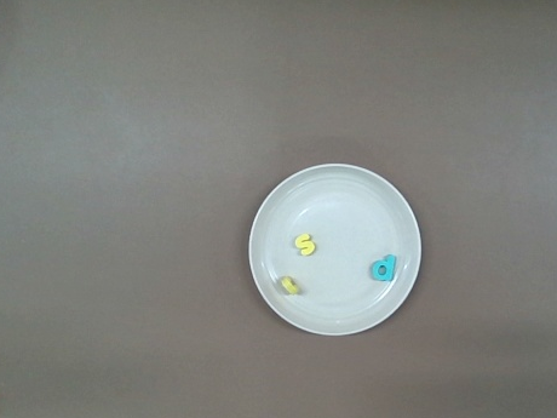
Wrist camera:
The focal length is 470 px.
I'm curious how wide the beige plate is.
201mm
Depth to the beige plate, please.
554mm
